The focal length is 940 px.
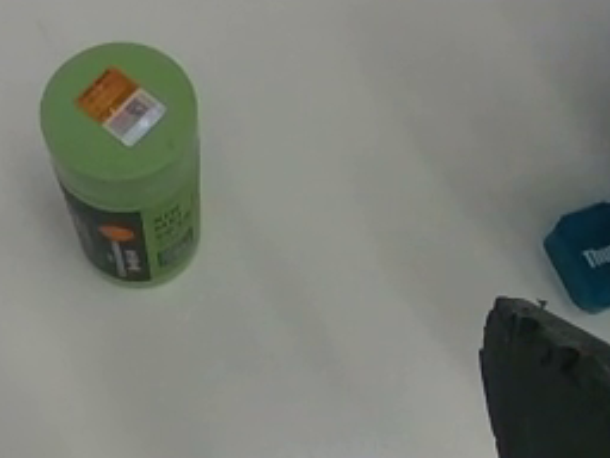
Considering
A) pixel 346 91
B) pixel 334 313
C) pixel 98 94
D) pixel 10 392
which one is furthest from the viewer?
pixel 346 91

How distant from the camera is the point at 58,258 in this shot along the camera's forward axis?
0.38 meters

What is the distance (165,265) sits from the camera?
0.36 meters

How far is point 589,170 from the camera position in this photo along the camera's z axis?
0.41m

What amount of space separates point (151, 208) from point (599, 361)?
0.687 ft

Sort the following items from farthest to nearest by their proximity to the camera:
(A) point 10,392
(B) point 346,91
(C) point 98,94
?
1. (B) point 346,91
2. (A) point 10,392
3. (C) point 98,94

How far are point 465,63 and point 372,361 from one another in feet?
0.48

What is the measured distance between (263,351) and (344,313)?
0.04 m

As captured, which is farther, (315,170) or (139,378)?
(315,170)

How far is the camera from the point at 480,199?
0.40m

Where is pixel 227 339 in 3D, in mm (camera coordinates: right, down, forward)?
(-31, 44, 370)

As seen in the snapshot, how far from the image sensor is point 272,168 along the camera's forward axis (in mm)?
400

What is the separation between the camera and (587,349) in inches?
4.64

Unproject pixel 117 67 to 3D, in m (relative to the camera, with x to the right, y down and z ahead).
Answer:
(-0.059, -0.051, 0.291)

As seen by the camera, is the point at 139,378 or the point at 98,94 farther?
the point at 139,378

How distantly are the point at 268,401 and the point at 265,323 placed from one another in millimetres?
31

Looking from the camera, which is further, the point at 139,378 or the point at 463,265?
the point at 463,265

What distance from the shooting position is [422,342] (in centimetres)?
37.8

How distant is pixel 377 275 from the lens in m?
0.39

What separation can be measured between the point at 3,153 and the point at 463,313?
0.666 feet

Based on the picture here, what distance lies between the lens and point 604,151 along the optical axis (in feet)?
1.37

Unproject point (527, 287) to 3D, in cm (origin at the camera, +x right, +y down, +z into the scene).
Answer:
(9.0, 2.4, 39.1)

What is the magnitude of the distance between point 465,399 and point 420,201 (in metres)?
0.08
